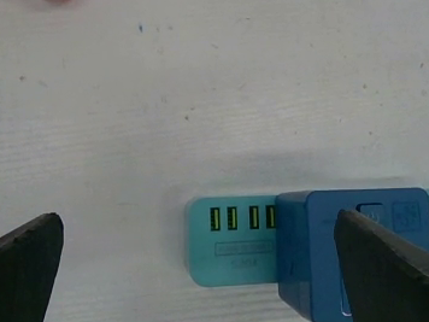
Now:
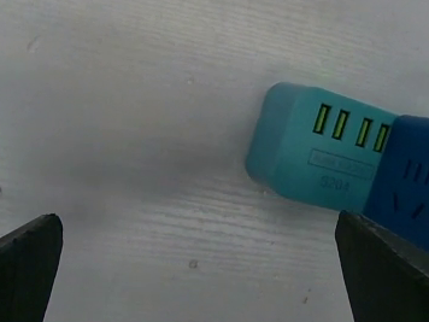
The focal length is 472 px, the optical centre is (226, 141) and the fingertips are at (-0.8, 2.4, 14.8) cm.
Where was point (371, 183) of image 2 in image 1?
[274, 253]
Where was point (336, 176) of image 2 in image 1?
[244, 257]
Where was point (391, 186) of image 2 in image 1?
[281, 253]
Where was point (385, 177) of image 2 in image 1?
[279, 247]
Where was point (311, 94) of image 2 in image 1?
[199, 204]
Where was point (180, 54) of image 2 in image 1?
[111, 205]
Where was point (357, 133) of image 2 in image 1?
[248, 219]
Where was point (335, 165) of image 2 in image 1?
[239, 250]
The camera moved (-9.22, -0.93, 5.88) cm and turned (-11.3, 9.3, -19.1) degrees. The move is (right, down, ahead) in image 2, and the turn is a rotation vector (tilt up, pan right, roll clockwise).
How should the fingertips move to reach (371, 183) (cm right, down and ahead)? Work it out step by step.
Same point in image 1: (274, 253)
Lens distortion: small
Without the rotation = (274, 253) rotated by (11.3, -9.3, 19.1) degrees = (175, 156)
Disparity in x = 175 - 371 = -196 px
Pixels from centre = 175 - 226 = -51 px
Depth = (focal length * move right - pixels from centre * move ahead) / disparity = (472 * (-9.22) - (-51) * 5.88) / (-196) = (-4351.84 - (-299.88)) / (-196) = -4051.96 / (-196) = 20.7 cm
Right of the camera = (x - centre x) * depth / focal length = (371 - 226) * 20.7 / 472 = 6.4 cm
Down from the camera = (y - centre y) * depth / focal length = (183 - 141) * 20.7 / 472 = 1.8 cm
Offset = (right, down, depth) - fingertips = (6.4, 1.8, 20.7) - (-0.8, 2.4, 14.8) = (7.2, -0.6, 5.9) cm
Is that point where the fingertips would close? no
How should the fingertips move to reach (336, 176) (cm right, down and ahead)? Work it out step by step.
Same point in image 1: (244, 257)
Lens distortion: small
Without the rotation = (244, 257) rotated by (11.3, -9.3, 19.1) degrees = (146, 151)
Disparity in x = 146 - 336 = -190 px
Pixels from centre = 146 - 226 = -80 px
Depth = (focal length * move right - pixels from centre * move ahead) / disparity = (472 * (-9.22) - (-80) * 5.88) / (-190) = (-4351.84 - (-470.4)) / (-190) = -3881.44 / (-190) = 20.4 cm
Right of the camera = (x - centre x) * depth / focal length = (336 - 226) * 20.4 / 472 = 4.8 cm
Down from the camera = (y - centre y) * depth / focal length = (176 - 141) * 20.4 / 472 = 1.5 cm
Offset = (right, down, depth) - fingertips = (4.8, 1.5, 20.4) - (-0.8, 2.4, 14.8) = (5.6, -0.9, 5.6) cm
Is that point where the fingertips would close? no
